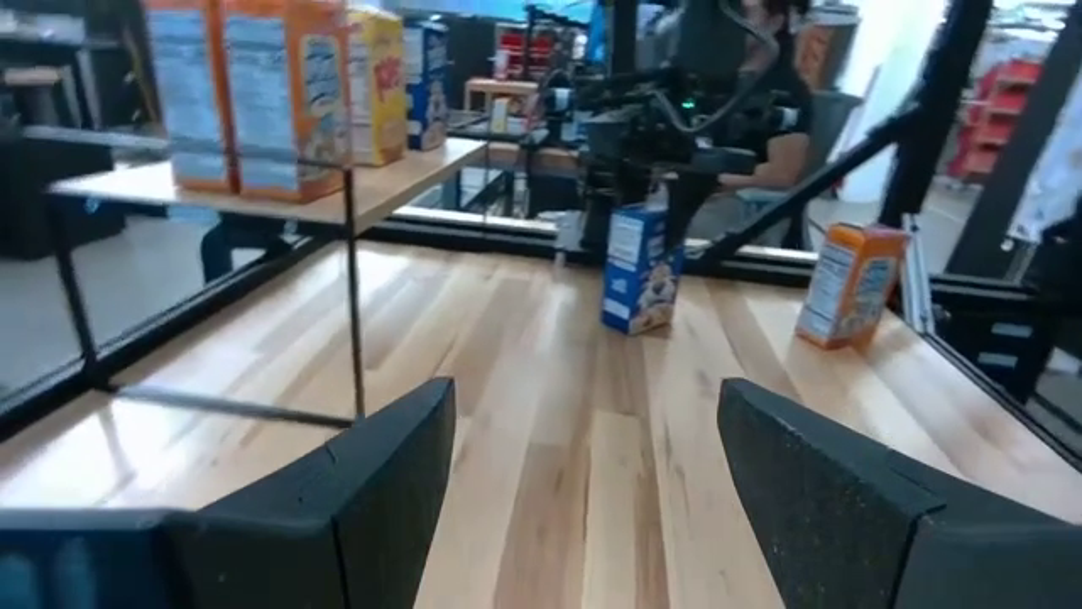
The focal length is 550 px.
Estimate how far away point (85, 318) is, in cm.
37.5
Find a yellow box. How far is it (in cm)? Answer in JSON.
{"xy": [377, 87], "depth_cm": 45.3}
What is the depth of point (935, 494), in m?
0.062
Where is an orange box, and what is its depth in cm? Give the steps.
Position in the image: (863, 254)
Edge pixels: (831, 348), (870, 227)
Size in the image = sqrt((870 - 831)**2 + (348 - 227)**2) = 127 px
Physical size ~ 12.6 cm
Distance from the camera = focal length * physical size / size in the image = 550 * 12.6 / 127 = 54.6 cm
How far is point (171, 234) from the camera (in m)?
3.241
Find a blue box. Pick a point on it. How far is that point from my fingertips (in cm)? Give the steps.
Where the fingertips would meet: at (595, 405), depth ~ 11.0 cm
Blue box: at (644, 268), depth ~ 52.7 cm
Ahead = object depth - fingertip depth = 52.7 - 11.0 = 41.7 cm
Right of the fingertips ~ 8.6 cm
Down from the fingertips ~ -5.9 cm
Total distance = sqrt(ahead**2 + right**2 + down**2) = sqrt(41.7**2 + 8.6**2 + (-5.9)**2) = 43.0 cm
